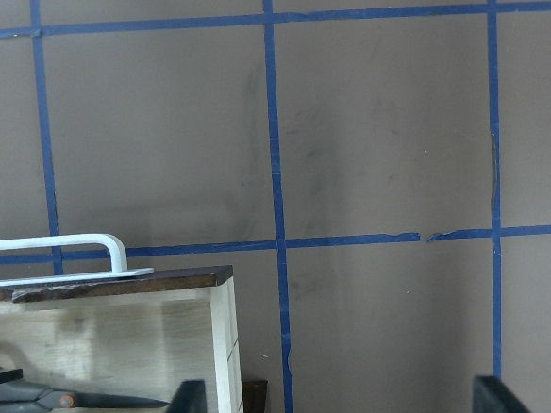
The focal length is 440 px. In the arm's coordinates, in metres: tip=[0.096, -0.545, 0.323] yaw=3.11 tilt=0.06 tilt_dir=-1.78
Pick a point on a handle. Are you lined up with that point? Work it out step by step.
Handle: pixel (116, 249)
Spot straight below the gripper: (312, 268)
Error right in the image: about -0.151 m
Error up in the image: about 0.038 m
Image right, in the arm's axes = (cos(yaw), sin(yaw)) = (cos(3.11), sin(3.11)) = (-1.000, 0.032)
Image up, in the arm's axes = (-sin(yaw), cos(yaw)) = (-0.032, -1.000)
Move = error right * image right + error up * image up = -0.151 * (-1.000, 0.032) + 0.038 * (-0.032, -1.000) = (0.150, -0.043) m
Goal = tip + move = (0.096, -0.545) + (0.150, -0.043) = (0.246, -0.588) m
Distance to move = sqrt(0.150^2 + (-0.043)^2) = 0.156 m
Lined up (within 0.02 m)? 0.156 >= 0.02, so no
